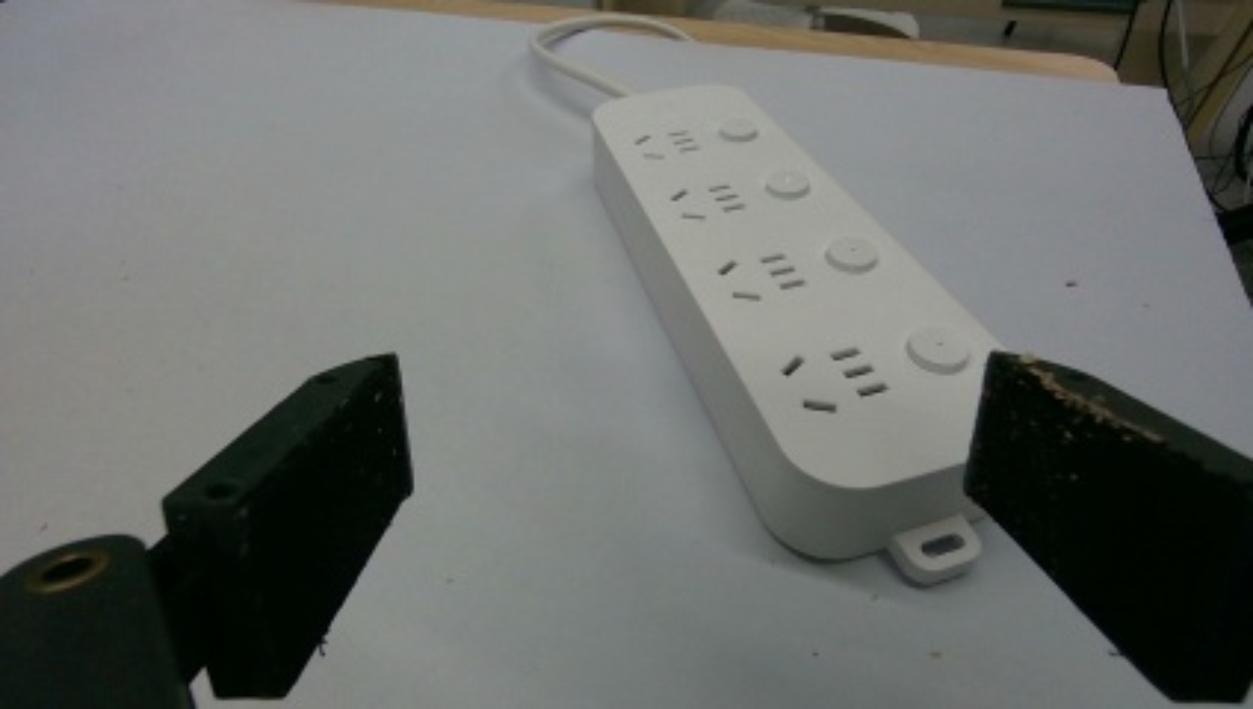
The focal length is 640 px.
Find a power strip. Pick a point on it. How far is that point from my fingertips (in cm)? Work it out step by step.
Where the fingertips would meet: at (676, 391), depth ~ 11.2 cm
Power strip: at (831, 347), depth ~ 16.4 cm
Ahead = object depth - fingertip depth = 16.4 - 11.2 = 5.2 cm
Right of the fingertips ~ 4.4 cm
Down from the fingertips ~ -0.8 cm
Straight-line distance = sqrt(ahead**2 + right**2 + down**2) = sqrt(5.2**2 + 4.4**2 + (-0.8)**2) = 6.9 cm
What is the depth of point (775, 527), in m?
0.158
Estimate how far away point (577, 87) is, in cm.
35.6
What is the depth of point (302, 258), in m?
0.253
